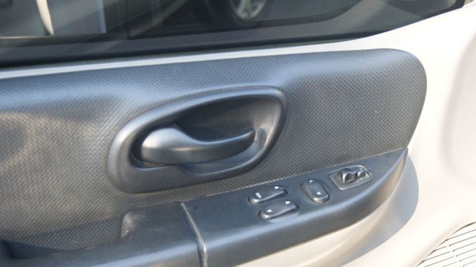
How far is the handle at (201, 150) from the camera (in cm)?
68.0
